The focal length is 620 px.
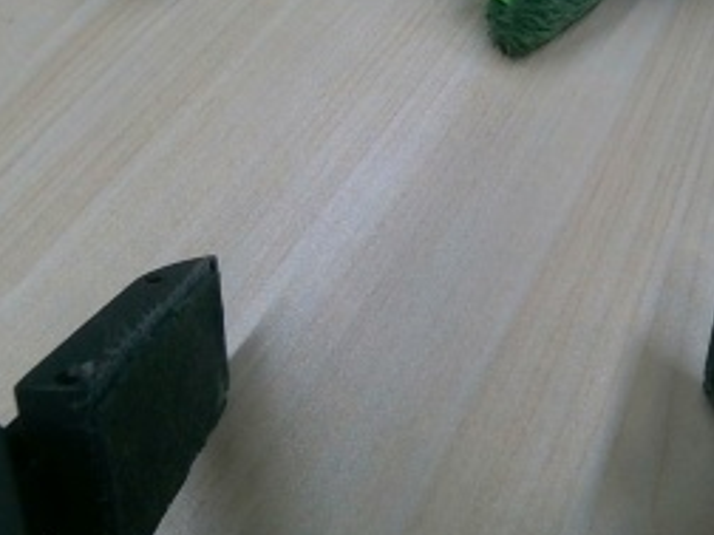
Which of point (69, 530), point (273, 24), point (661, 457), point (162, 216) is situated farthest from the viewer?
point (273, 24)

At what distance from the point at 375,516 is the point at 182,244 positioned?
60 mm

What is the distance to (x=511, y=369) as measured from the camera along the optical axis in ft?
0.339

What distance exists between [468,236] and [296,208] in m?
0.034

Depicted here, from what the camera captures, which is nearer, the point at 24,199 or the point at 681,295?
the point at 681,295

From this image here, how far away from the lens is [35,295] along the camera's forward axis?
11.7 cm

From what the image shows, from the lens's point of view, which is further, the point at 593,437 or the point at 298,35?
the point at 298,35

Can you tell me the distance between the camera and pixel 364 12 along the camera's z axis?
0.144m

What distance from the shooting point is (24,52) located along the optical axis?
146 millimetres

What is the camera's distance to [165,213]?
0.123 metres

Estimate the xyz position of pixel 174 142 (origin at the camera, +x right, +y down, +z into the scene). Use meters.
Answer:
(-0.037, -0.026, 0.131)

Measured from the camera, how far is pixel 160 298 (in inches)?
2.97

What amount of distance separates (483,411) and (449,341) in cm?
1.3

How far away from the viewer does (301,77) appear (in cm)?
13.6

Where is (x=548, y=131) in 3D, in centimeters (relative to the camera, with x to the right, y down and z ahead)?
(4.0, -2.8, 12.5)

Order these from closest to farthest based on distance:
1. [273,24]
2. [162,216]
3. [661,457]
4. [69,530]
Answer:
[69,530], [661,457], [162,216], [273,24]

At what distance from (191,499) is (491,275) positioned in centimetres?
6.2

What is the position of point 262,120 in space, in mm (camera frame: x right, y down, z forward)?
(-20, -31, 132)

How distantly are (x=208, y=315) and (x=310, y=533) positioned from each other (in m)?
0.037

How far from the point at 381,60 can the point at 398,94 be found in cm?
1.1

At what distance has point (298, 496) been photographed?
0.097 m

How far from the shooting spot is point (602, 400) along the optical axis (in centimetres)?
9.9

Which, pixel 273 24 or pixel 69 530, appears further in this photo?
pixel 273 24
